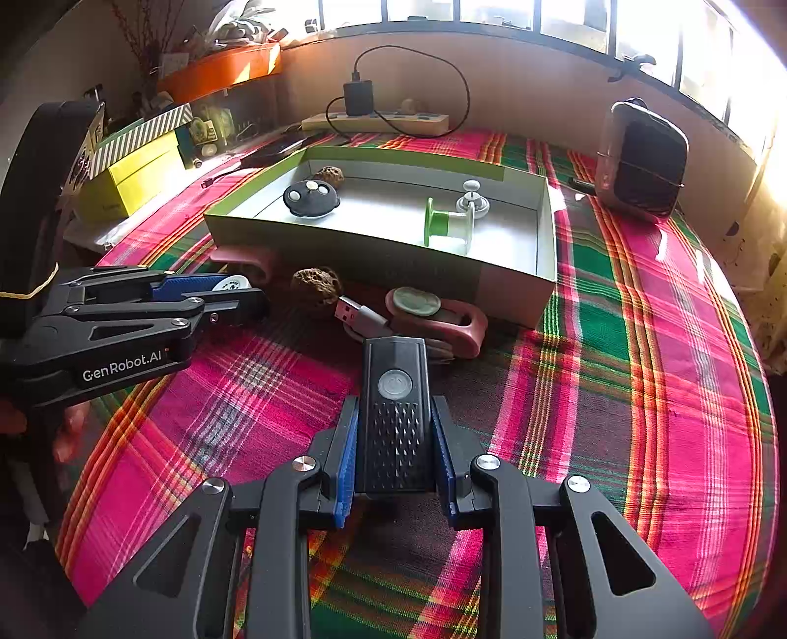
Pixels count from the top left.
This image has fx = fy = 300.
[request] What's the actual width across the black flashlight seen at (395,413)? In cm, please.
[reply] About 2.6 centimetres across.
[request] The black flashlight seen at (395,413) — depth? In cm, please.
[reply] Around 10.6 centimetres.
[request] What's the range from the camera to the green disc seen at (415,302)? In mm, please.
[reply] 139 millimetres, roughly.
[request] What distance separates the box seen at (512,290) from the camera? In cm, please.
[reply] The depth is 14.0 centimetres.
